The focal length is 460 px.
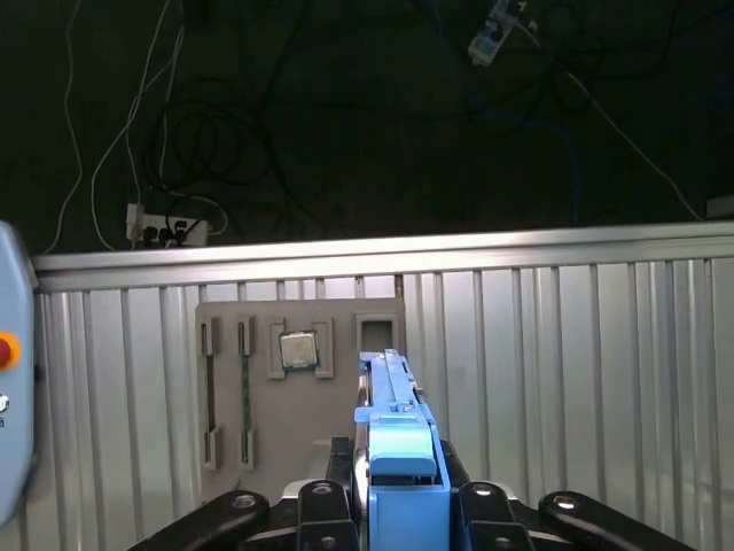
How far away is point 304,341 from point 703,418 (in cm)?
42.1

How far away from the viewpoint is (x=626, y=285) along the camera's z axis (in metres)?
0.465

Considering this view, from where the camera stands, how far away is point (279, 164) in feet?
4.240

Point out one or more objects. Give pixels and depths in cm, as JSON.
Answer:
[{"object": "disk", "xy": [396, 455], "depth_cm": 11.8}, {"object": "square chip", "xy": [298, 347], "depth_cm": 44.2}]

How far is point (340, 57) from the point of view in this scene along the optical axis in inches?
50.60

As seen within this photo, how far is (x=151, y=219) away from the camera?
4.132ft

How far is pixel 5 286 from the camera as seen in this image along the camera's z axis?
16.63 inches

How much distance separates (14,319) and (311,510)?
1.499ft

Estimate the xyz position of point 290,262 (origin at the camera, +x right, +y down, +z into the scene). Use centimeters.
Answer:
(-7.7, -1.9, 46.1)

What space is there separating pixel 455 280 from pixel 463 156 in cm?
92.7

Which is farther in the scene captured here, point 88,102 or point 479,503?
point 88,102

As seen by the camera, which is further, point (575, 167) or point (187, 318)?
point (575, 167)

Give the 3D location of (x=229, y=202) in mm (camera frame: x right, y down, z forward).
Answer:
(-391, -225, 1293)

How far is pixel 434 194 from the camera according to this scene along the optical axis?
1299mm

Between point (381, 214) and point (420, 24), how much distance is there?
551 millimetres

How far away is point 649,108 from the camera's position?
130.7cm

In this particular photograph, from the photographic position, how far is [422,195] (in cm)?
129.8

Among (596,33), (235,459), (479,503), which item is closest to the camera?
(479,503)
